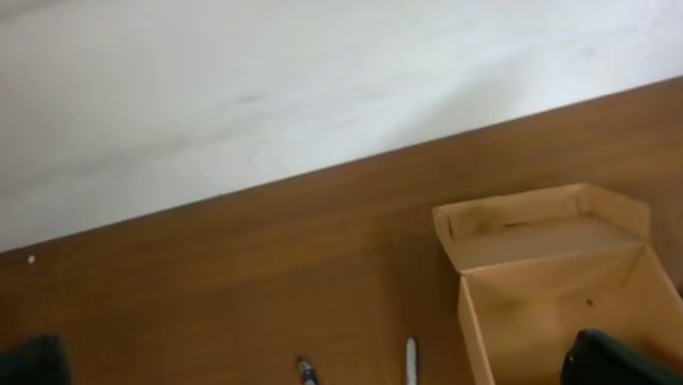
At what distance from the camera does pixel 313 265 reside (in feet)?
2.253

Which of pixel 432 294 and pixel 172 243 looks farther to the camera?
pixel 172 243

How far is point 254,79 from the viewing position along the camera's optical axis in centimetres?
62.4

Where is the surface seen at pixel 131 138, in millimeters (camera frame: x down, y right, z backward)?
(-71, -275, -659)

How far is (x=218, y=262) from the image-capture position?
0.713 m

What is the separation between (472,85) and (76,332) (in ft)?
2.083

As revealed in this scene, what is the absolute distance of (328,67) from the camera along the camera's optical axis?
63.1cm

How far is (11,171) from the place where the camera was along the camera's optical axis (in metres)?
0.663

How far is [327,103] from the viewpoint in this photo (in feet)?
2.224

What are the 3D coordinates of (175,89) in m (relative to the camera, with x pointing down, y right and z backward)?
(-0.126, -0.201, -0.612)

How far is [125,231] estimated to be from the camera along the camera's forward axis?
77.3 cm

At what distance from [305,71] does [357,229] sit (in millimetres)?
224

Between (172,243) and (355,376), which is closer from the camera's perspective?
(355,376)

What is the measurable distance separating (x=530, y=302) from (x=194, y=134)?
468mm

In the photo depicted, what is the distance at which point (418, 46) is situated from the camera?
2.079ft

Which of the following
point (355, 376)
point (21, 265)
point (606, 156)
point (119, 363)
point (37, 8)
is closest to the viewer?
point (37, 8)

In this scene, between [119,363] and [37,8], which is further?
[119,363]

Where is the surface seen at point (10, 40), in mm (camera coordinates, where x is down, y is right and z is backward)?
(-161, -350, -521)

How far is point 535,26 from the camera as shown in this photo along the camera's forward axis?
2.108 ft

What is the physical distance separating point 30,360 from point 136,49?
0.542 m

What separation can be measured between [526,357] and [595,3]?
1.424ft

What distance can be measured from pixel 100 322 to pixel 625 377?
0.729 meters

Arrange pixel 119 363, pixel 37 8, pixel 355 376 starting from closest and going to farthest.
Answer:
pixel 37 8
pixel 355 376
pixel 119 363
